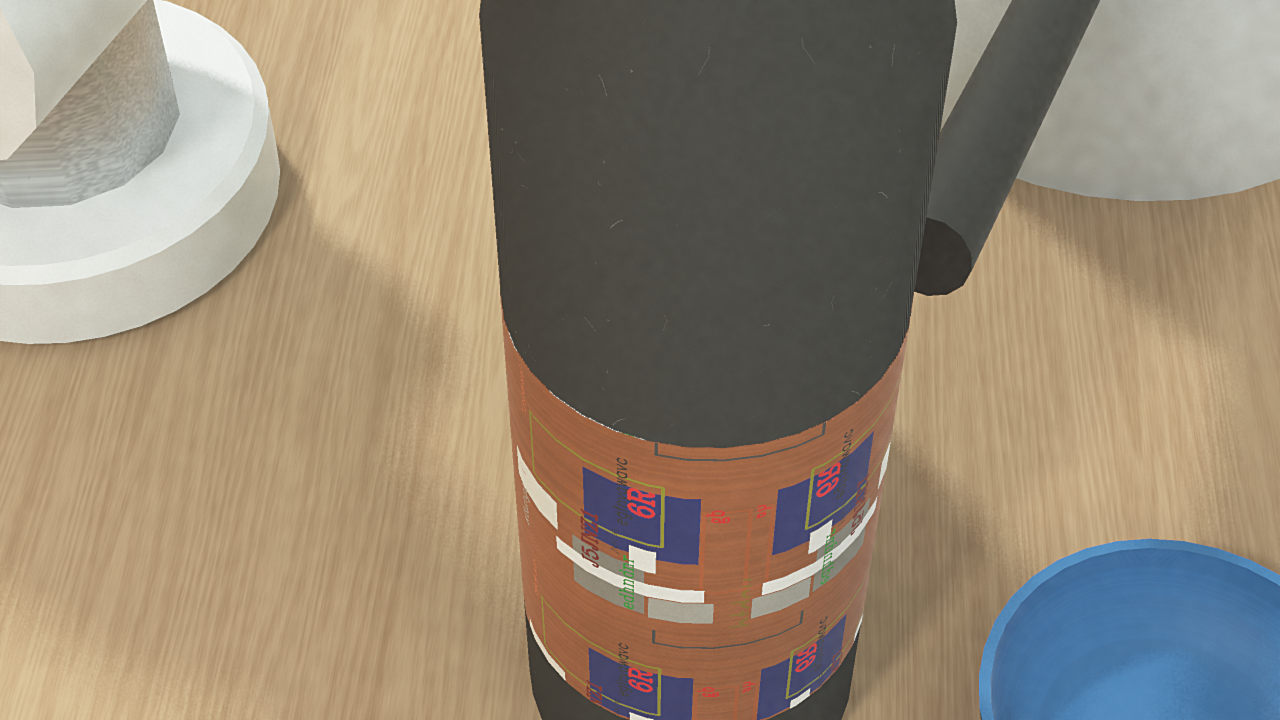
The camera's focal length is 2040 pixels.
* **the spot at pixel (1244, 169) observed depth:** 0.660 m
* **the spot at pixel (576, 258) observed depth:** 0.376 m
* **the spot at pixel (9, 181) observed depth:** 0.606 m
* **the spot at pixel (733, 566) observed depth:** 0.441 m
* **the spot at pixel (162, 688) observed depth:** 0.549 m
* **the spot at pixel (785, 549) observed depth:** 0.442 m
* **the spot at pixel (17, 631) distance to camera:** 0.561 m
